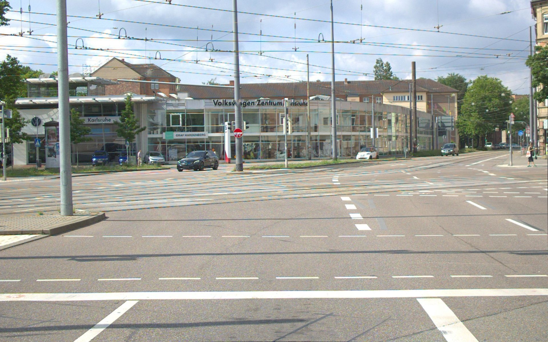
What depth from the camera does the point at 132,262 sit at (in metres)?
13.3

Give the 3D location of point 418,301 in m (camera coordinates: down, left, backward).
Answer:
(1.38, -1.50, -10.05)

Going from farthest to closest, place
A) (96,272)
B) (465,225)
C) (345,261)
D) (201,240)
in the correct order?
(465,225) → (201,240) → (345,261) → (96,272)

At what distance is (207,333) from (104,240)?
8.74 m

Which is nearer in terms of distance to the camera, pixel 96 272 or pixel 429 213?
pixel 96 272

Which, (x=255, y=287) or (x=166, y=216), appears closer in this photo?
(x=255, y=287)

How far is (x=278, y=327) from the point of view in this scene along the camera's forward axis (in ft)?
27.8

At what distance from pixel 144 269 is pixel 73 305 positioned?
2959 millimetres

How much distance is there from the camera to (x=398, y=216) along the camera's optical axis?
74.9 ft

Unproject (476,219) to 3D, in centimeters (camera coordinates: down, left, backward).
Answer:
(115, -455, -2173)

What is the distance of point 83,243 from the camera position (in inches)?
632

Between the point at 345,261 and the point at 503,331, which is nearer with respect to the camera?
the point at 503,331

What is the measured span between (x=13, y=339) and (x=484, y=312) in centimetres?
434

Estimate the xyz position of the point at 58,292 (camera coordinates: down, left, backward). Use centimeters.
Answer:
(134, 230, -1057)

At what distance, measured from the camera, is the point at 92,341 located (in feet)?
25.7

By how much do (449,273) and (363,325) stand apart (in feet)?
12.4

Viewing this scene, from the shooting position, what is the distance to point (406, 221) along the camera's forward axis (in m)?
21.1

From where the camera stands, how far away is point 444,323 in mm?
8840

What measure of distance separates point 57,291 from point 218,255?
3980mm

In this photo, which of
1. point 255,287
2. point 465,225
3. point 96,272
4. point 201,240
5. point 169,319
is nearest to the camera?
point 169,319

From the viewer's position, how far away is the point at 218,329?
27.8 feet

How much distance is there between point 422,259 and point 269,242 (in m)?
3.32

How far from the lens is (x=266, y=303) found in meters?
9.82
